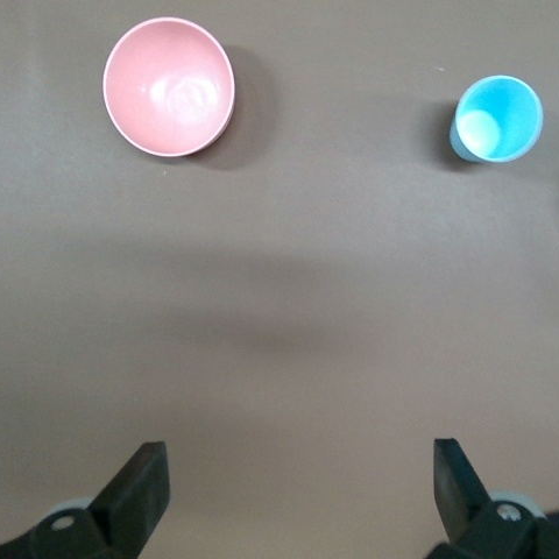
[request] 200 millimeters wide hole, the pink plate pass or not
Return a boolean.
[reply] true
